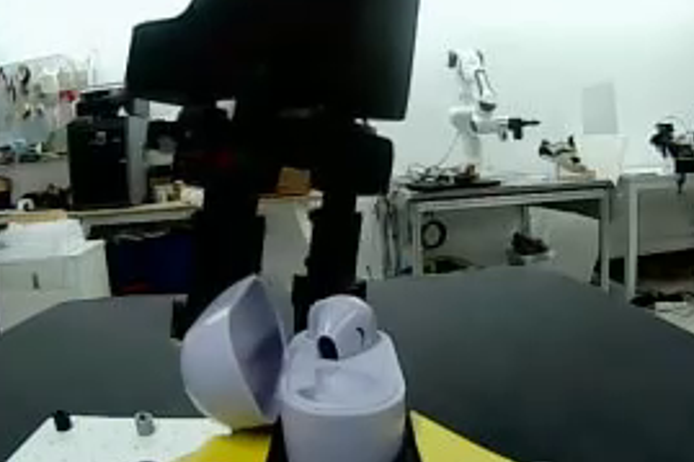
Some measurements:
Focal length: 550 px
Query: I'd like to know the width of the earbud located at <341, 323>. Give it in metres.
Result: 0.014 metres.
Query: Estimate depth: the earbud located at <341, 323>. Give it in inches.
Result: 4.4 inches.
